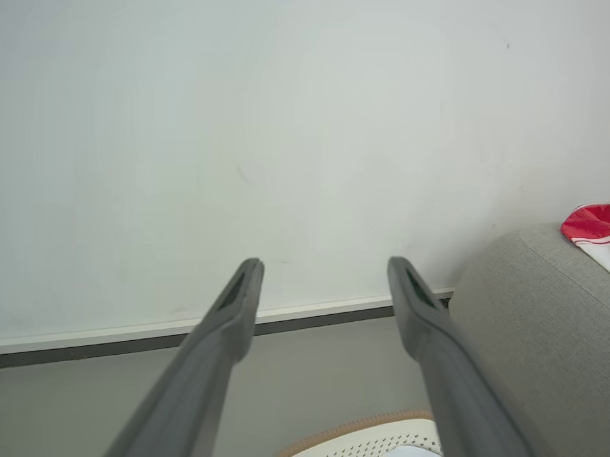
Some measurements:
the point at (25, 105) observed depth:
0.38 m
the point at (199, 298)–the point at (137, 41) distance:
0.43 m
deeper object, the point at (295, 86) vs the point at (199, 298):
the point at (199, 298)
closer one (the point at (134, 376), the point at (591, 242)):
the point at (591, 242)
the point at (307, 276) depth:
0.64 m
the point at (137, 41) distance from viewpoint:
0.38 m
